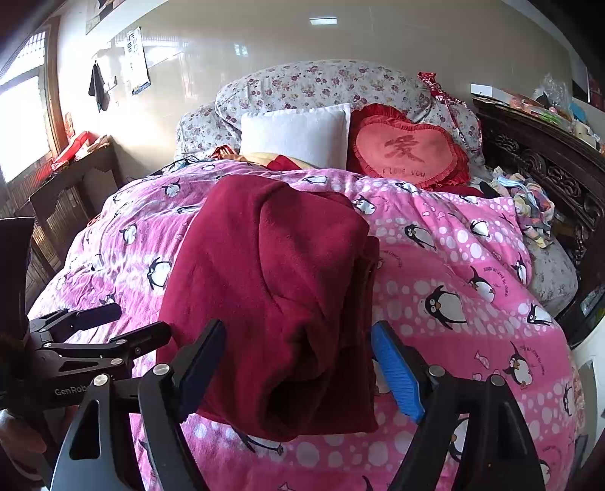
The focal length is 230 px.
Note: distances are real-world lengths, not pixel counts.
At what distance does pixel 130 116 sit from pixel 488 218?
6.559ft

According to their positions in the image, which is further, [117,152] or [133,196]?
[117,152]

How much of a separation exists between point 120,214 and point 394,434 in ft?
1.80

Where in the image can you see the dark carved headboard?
(548, 170)

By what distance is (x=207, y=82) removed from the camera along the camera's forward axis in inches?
36.82

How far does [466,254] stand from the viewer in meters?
0.28

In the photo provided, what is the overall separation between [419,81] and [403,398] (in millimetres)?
1042

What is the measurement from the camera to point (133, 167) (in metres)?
1.37

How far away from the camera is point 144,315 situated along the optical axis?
259 mm

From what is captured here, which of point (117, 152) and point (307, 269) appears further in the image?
point (117, 152)

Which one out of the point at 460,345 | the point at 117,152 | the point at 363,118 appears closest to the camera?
the point at 460,345

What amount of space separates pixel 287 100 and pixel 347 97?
0.747ft

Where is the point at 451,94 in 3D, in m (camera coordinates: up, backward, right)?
(0.846, -0.758, 0.780)

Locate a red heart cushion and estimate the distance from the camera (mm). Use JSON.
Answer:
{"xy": [405, 151], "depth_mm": 615}

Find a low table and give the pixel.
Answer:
(72, 178)

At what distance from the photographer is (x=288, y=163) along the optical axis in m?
0.65

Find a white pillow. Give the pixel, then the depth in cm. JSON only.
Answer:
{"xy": [299, 136], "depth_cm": 67.2}

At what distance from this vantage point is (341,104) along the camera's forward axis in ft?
2.25

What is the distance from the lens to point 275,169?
0.65 meters

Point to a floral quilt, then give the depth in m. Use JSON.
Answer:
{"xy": [321, 87], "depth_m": 0.689}

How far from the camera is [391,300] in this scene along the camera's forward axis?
0.741ft

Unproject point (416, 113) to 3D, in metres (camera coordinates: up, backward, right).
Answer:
(0.554, -0.667, 0.449)
